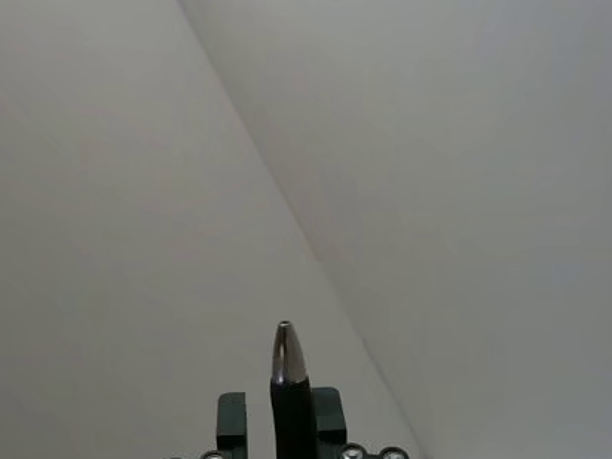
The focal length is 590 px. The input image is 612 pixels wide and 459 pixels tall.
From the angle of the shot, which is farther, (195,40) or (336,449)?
(195,40)

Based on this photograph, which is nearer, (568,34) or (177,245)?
(568,34)

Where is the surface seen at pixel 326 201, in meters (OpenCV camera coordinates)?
(0.021, -0.031, 0.648)

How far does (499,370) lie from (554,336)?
99mm

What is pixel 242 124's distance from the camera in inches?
28.45

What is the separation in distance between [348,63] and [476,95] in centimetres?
13.6

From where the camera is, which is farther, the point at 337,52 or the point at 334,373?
the point at 334,373

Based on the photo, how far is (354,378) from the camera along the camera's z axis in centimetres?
75.6

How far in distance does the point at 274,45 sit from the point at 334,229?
0.696ft

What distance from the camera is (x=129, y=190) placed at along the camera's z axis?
25.40 inches

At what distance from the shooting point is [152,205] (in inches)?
25.85

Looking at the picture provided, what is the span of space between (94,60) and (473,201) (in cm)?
44.0

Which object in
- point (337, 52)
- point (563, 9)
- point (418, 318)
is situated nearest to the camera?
point (563, 9)

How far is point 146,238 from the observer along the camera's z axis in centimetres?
65.0

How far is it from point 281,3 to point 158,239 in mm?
291

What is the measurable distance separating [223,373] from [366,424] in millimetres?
209

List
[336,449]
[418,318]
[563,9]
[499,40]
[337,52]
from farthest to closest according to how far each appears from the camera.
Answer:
[418,318] → [337,52] → [499,40] → [563,9] → [336,449]

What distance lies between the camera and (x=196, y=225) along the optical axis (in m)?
0.679

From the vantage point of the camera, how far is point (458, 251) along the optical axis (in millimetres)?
485

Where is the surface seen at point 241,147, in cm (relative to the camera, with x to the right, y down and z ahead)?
(-8.0, -10.0, 71.4)

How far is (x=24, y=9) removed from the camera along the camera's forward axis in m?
0.603

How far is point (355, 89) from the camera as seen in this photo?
493 mm

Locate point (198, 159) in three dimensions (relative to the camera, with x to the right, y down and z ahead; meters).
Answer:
(-0.128, -0.082, 0.686)
